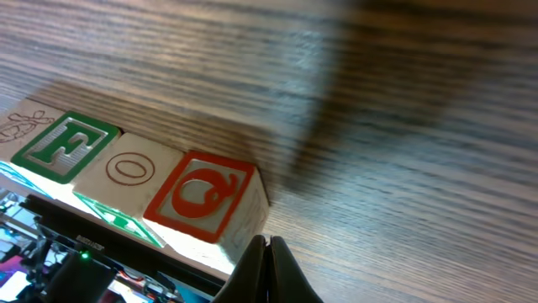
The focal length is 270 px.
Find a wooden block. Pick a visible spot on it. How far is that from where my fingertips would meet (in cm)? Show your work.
Where the fingertips would meet: at (265, 250), depth ≈ 9.5 cm
Wooden block: at (118, 185), depth ≈ 9.7 cm
Ahead = object depth - fingertip depth = 9.7 - 9.5 = 0.2 cm
Right of the fingertips ≈ -5.2 cm
Down from the fingertips ≈ -2.2 cm
Total distance = √(ahead² + right² + down²) = √(0.2² + (-5.2)² + (-2.2)²) = 5.6 cm
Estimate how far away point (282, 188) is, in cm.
9.8
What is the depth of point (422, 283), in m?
0.114
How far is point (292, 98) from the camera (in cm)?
6.4
